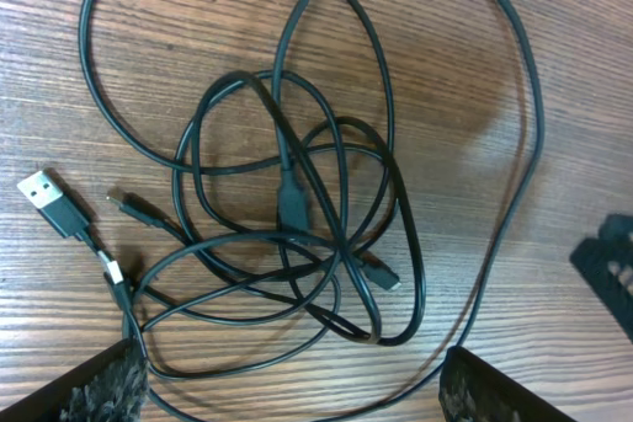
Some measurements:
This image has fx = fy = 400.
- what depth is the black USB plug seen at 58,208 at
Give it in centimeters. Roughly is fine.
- ~17 cm
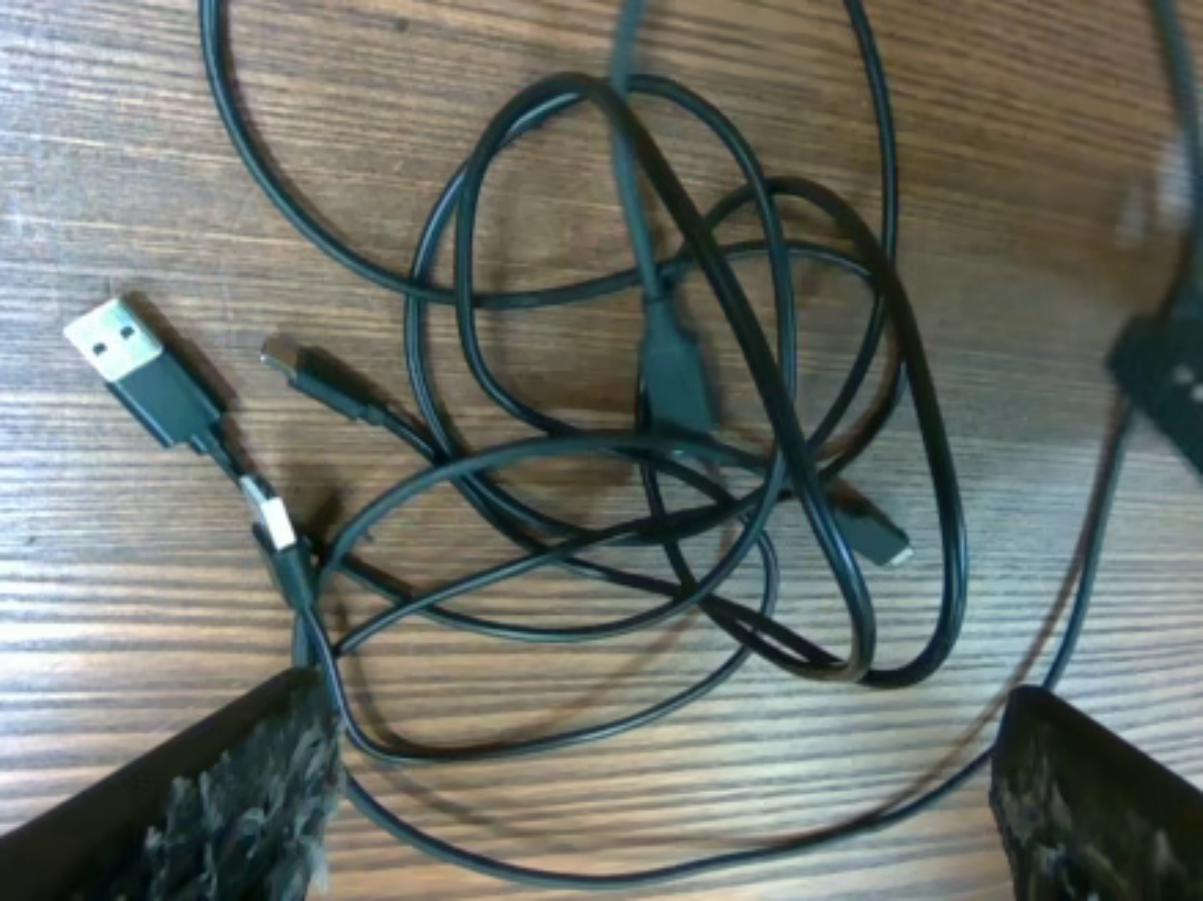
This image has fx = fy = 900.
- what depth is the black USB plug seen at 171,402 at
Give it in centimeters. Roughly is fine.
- ~18 cm
